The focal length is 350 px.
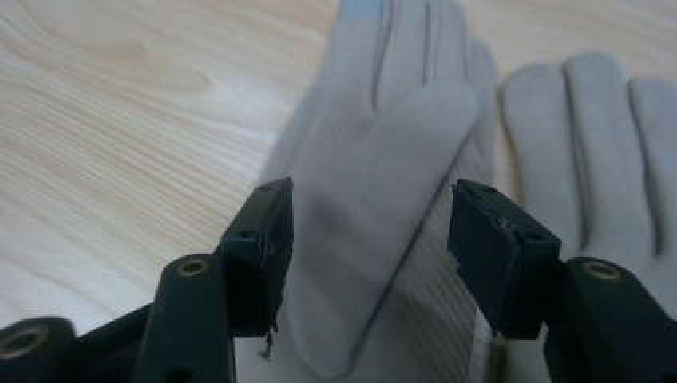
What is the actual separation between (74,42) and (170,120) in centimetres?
7.4

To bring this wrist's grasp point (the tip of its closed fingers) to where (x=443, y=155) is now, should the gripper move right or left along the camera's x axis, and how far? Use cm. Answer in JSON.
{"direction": "right", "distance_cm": 2.9}

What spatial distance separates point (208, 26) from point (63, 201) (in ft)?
0.337

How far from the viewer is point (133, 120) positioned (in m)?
0.150

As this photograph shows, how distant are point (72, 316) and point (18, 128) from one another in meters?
0.091

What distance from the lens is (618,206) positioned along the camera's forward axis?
4.51 inches

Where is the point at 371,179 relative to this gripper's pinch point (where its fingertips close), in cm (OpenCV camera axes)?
(0.3, -1.3, 0.7)

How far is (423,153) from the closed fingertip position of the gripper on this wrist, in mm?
33

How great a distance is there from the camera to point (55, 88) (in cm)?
15.8

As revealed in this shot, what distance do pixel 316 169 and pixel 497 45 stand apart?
10.6 centimetres

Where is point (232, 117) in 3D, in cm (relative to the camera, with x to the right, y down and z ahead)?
(-4.5, -3.2, 14.8)

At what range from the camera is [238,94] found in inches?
6.02

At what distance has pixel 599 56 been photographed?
0.504 feet

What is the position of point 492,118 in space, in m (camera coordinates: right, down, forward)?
(0.064, -0.030, 0.143)

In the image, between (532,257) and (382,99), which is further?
(382,99)

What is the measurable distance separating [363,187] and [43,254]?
121 mm

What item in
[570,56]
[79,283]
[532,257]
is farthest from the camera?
[570,56]

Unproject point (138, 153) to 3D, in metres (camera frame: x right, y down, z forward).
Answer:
(-0.082, -0.016, 0.143)

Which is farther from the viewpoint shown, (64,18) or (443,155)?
(64,18)

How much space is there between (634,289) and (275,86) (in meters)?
0.138

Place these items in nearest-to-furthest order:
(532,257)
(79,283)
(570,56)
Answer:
(532,257) → (79,283) → (570,56)

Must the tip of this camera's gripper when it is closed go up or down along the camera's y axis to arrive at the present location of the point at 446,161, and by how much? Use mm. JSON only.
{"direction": "up", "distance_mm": 19}

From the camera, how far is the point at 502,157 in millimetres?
137

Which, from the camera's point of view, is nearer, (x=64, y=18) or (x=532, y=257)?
(x=532, y=257)

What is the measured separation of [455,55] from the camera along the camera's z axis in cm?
15.7

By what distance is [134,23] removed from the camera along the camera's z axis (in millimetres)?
172

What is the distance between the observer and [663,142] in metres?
0.125
